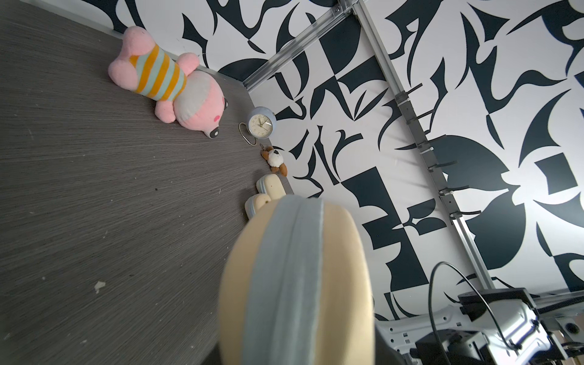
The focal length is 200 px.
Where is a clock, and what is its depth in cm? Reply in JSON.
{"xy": [260, 117], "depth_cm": 58.7}
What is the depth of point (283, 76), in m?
0.770
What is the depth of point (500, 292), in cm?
37.0
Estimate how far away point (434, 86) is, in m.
0.611
